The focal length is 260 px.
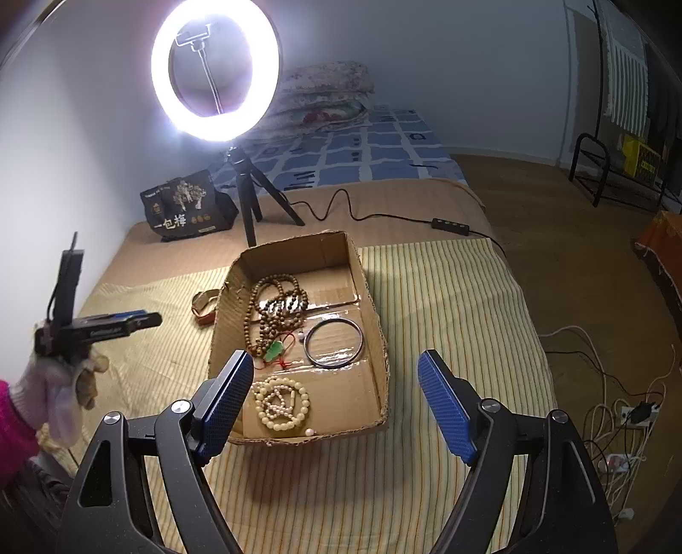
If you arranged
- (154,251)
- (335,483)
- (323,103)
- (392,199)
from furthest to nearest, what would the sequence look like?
1. (323,103)
2. (154,251)
3. (392,199)
4. (335,483)

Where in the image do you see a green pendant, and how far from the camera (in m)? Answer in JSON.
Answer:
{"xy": [274, 350], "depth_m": 0.300}

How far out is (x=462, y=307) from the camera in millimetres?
300

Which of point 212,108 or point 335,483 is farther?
point 212,108

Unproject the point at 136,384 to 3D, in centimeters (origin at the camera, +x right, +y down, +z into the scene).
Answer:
(-30.7, 15.5, 29.6)

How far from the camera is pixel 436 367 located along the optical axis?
98 millimetres

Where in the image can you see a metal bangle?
(336, 344)

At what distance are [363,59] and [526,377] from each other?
60.91 inches

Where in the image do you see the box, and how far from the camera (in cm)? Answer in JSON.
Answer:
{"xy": [362, 289], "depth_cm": 29.4}

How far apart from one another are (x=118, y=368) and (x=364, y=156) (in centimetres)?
81.3

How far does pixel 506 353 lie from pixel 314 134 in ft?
3.472

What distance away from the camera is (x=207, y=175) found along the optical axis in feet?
1.473

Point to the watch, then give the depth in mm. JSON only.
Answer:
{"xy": [204, 303], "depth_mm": 380}

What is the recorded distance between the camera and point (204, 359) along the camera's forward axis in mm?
312

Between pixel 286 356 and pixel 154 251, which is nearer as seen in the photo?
pixel 286 356

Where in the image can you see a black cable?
[383,214]

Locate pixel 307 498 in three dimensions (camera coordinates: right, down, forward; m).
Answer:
(-0.027, 0.205, 0.187)

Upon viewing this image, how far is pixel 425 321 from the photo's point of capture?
29.9cm

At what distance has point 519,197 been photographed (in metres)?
0.996

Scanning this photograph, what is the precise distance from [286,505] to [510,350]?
0.295 m

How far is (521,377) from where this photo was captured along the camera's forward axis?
228 mm

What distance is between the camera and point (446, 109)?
1192mm
